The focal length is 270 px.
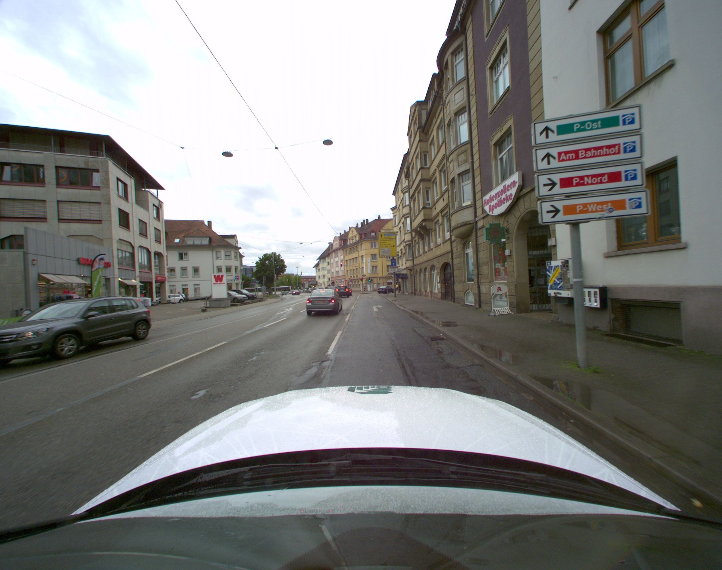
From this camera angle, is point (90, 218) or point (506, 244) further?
point (90, 218)

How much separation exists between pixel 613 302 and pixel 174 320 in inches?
827

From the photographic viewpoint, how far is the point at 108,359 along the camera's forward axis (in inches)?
260

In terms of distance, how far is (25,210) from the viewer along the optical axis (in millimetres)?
23130

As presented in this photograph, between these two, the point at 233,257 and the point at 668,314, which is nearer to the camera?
the point at 668,314

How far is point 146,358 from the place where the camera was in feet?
20.4

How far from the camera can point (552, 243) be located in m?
8.13

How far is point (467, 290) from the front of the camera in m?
15.6

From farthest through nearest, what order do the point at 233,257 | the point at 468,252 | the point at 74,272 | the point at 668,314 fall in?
the point at 233,257, the point at 74,272, the point at 468,252, the point at 668,314

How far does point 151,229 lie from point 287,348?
37.4 m

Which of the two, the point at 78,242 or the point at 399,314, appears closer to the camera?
the point at 399,314

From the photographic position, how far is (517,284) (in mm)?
10405

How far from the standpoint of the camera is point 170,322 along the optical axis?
15955mm

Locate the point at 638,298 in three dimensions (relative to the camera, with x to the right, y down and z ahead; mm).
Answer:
(5754, 314, 5704)

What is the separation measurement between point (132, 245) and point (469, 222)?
3373cm

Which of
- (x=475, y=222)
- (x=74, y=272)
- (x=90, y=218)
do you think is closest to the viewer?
(x=475, y=222)

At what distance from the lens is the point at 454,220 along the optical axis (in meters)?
15.2

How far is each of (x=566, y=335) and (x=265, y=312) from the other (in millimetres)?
16114

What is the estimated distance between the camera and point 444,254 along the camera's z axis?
19.4 metres

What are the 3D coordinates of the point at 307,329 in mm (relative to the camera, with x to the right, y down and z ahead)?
(-2116, 1623, 9740)

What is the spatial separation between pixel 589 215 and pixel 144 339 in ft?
42.5

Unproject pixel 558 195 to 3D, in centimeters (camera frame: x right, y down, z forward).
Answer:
(310, -140, 435)

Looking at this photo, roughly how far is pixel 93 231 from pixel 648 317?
3650cm
